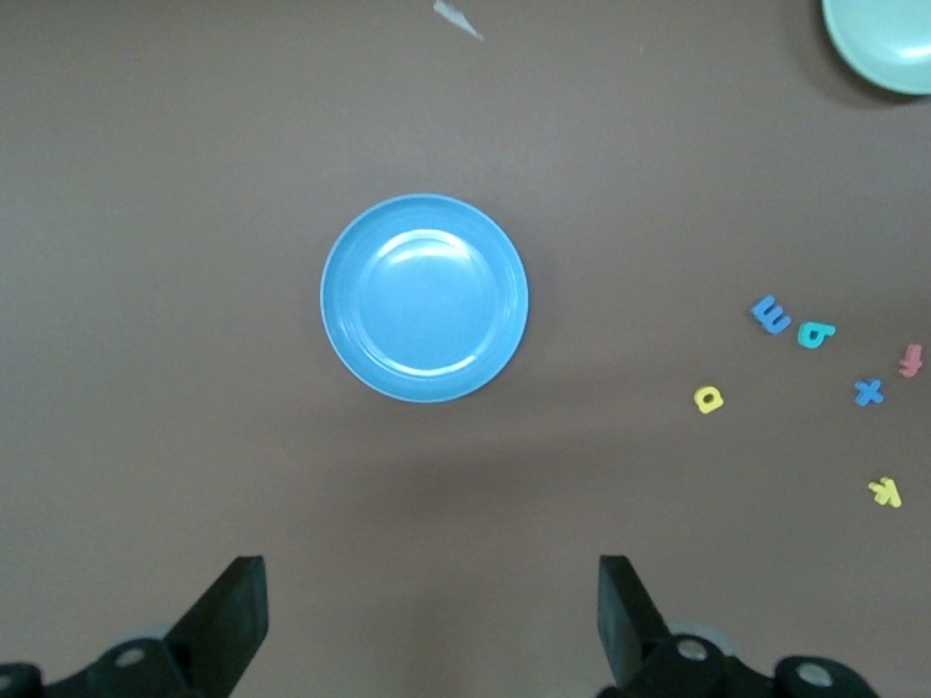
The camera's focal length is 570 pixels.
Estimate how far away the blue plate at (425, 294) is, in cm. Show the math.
Physical span ~ 19.8 cm
Edges: (424, 194), (424, 402)
Span in pixels = 402 - 194 = 208 px
Distance from the camera = focal length * physical span / span in pixels = 570 * 19.8 / 208 = 54.3 cm
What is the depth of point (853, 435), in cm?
57.8
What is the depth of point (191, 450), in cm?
58.6
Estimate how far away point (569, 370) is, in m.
0.570
